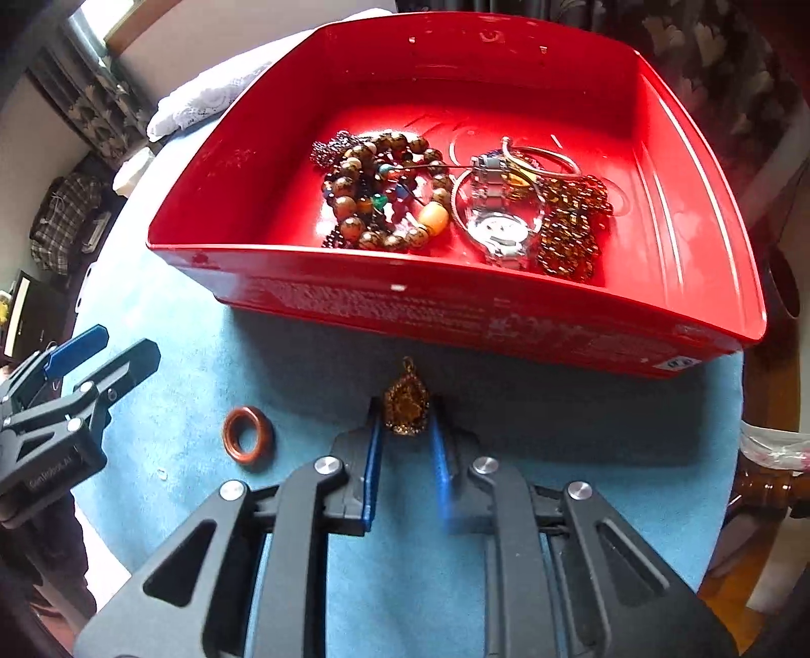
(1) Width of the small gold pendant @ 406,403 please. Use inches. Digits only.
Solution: 0.7
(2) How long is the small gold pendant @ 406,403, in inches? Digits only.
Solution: 1.3
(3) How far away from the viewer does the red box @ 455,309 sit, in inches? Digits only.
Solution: 3.7
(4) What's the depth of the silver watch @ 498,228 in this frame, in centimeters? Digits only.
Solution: 13.4
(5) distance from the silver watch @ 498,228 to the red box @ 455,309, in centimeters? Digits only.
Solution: 6.4
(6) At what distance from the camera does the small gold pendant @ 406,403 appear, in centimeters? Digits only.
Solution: 12.4
